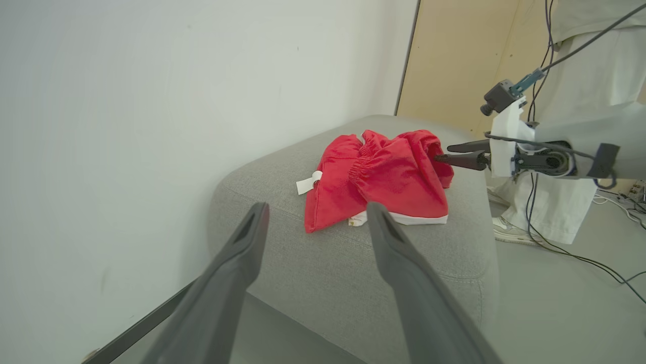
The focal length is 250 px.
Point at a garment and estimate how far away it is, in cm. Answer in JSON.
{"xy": [384, 171], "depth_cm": 37.4}
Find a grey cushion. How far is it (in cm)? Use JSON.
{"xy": [319, 282], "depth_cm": 39.7}
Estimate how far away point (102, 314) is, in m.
0.436
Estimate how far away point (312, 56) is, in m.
0.742
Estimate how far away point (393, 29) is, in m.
1.260
